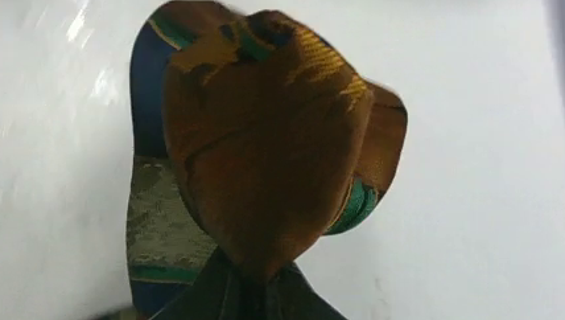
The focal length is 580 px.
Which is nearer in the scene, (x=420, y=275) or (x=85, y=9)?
(x=85, y=9)

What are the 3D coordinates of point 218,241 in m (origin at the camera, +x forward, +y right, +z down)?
(0.117, -0.013, 0.017)

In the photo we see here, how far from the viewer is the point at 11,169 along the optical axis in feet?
1.114

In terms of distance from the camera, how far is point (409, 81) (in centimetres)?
43.6

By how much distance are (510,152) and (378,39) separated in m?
0.143

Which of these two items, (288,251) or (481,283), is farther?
(481,283)

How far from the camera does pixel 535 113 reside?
47.3 centimetres

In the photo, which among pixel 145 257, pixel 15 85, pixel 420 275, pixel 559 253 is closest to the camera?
pixel 145 257

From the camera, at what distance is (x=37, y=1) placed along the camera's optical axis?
1.156ft

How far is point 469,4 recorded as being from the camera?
0.459 metres

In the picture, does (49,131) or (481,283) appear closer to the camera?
(49,131)

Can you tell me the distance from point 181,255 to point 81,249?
23.7cm

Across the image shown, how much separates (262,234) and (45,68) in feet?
0.939

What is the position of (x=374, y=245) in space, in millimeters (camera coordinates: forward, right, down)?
(415, 66, 62)

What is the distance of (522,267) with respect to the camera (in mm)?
459

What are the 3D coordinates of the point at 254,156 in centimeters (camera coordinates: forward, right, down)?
(10.9, -0.5, -0.1)

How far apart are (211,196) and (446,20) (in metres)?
0.383

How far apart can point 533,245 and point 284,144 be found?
41.5 cm

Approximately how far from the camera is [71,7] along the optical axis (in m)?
0.359

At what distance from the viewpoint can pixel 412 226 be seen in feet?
1.402

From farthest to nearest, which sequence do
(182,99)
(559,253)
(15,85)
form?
(559,253), (15,85), (182,99)

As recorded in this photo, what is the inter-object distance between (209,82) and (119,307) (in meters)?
0.285

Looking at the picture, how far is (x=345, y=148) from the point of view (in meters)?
0.108
